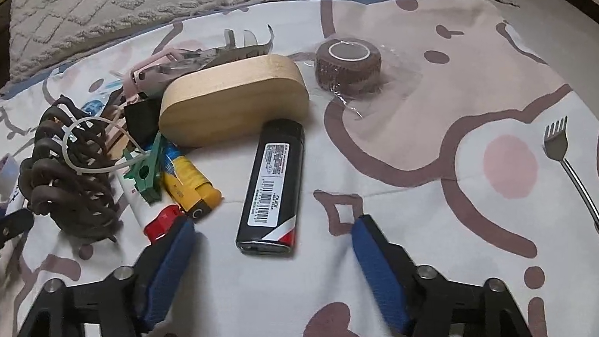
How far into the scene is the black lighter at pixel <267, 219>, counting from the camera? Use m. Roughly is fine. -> around 0.11 m
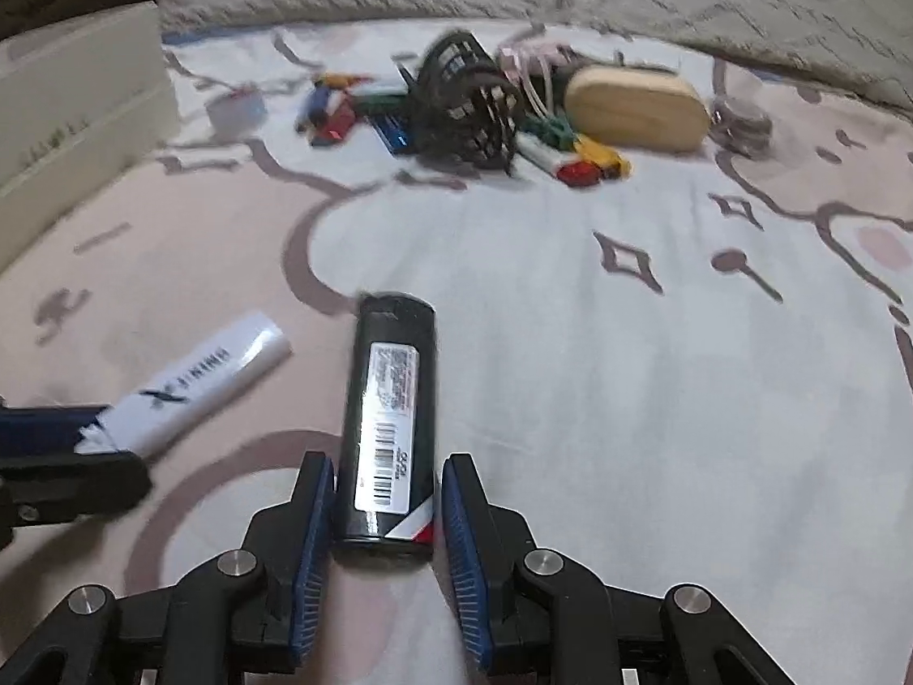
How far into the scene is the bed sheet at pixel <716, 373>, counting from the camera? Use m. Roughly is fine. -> around 0.14 m
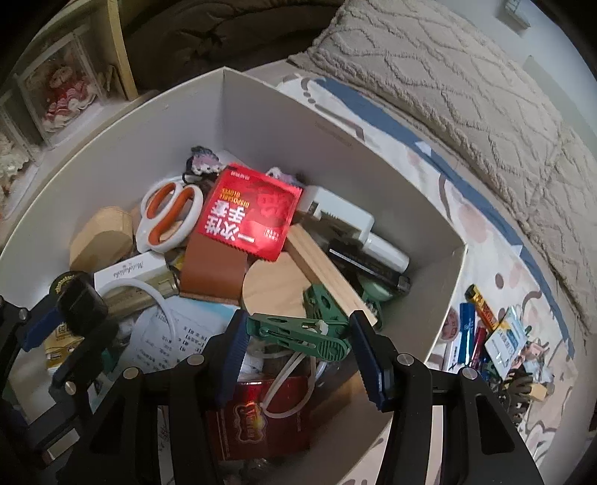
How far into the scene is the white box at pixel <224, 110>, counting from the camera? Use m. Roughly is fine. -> around 0.19 m
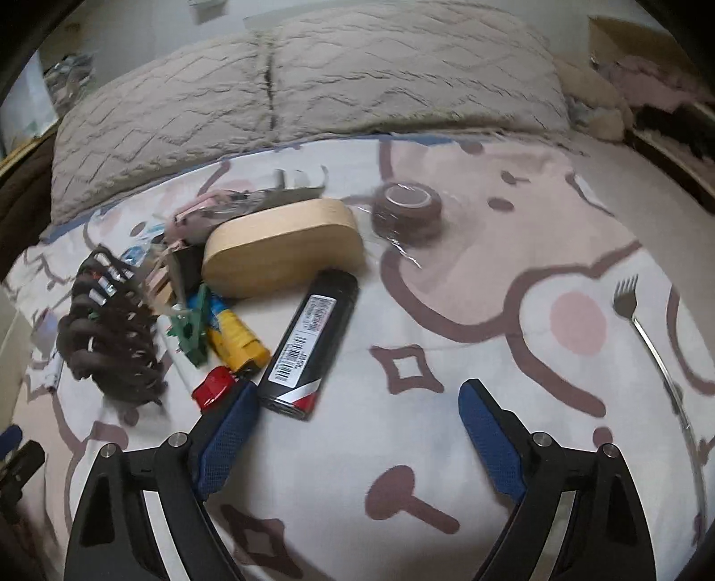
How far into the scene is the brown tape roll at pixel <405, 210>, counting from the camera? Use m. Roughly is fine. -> around 0.16 m
